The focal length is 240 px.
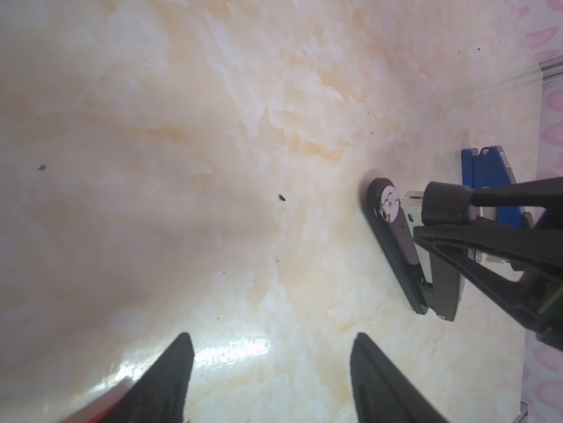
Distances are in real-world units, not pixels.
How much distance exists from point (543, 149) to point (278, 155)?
0.780 metres

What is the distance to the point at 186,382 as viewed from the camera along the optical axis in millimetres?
87

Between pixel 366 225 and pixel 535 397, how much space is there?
725mm

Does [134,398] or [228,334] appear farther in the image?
[228,334]

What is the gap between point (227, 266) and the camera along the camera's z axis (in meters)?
0.134

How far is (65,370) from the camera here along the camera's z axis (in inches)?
3.68

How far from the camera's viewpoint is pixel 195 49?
121 millimetres

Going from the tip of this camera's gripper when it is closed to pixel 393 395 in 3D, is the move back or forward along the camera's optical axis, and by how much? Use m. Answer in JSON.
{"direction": "back", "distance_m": 0.029}

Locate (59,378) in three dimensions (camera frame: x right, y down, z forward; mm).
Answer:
(-91, 64, 93)

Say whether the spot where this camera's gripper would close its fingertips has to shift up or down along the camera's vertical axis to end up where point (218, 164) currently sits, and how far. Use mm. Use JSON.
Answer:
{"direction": "up", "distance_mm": 75}

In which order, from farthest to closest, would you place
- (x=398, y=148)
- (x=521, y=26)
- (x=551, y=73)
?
(x=551, y=73)
(x=521, y=26)
(x=398, y=148)

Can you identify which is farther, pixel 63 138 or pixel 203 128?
pixel 203 128

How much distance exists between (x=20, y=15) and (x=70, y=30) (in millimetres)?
14

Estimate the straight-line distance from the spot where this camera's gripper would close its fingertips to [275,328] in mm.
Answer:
64

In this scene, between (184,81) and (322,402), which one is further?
(322,402)

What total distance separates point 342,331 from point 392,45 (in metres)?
0.241

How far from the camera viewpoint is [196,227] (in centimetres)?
12.3

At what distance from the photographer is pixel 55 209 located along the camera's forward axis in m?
0.091

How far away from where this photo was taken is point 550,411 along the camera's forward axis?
54.7 cm

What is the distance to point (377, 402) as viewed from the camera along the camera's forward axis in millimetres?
75

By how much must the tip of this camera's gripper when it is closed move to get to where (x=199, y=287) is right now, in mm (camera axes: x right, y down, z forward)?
(-39, -13, 31)

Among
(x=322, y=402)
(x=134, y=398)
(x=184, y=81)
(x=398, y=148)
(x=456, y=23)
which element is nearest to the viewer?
(x=134, y=398)

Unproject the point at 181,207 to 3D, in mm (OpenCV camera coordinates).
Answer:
(-52, -2, 119)

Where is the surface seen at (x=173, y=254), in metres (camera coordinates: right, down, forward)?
(-0.055, 0.020, 0.117)

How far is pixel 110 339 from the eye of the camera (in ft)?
0.336

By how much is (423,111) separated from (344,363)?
24.6 centimetres

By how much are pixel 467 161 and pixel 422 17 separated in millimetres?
171
